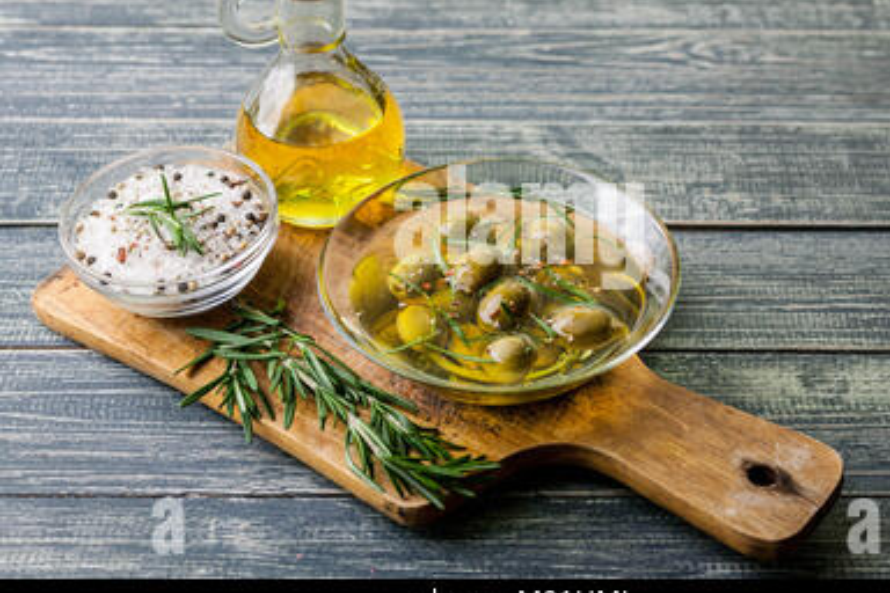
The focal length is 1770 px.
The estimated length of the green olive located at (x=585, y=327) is 3 centimetres.
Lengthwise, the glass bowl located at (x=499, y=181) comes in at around 17 centimetres.
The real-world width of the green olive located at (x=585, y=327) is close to 2 centimetres.
